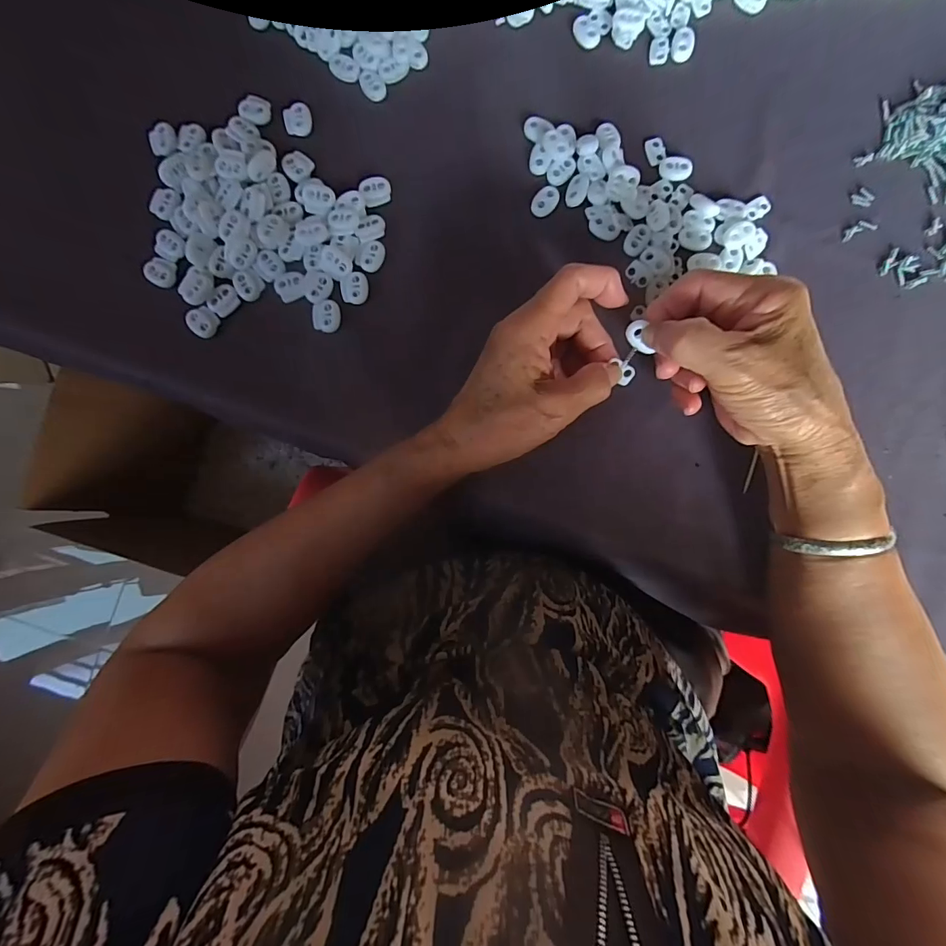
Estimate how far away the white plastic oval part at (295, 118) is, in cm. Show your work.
Opposite edges: (297, 102), (297, 137)
Physical span: about 2.6 cm
Apparent span = 137 - 102 = 35 px
Focal length: about 440 px
Distance = focal length * physical span / apparent span = 440 * 2.6 / 35 = 32.7 cm
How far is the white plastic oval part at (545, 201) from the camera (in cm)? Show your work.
Opposite edges: (545, 186), (545, 217)
Physical span: about 2.2 cm
Apparent span = 217 - 186 = 31 px
Distance = focal length * physical span / apparent span = 440 * 2.2 / 31 = 31.2 cm
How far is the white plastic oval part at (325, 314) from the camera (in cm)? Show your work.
Opposite edges: (326, 299), (326, 333)
Physical span: about 2.4 cm
Apparent span = 333 - 299 = 34 px
Distance = focal length * physical span / apparent span = 440 * 2.4 / 34 = 31.1 cm
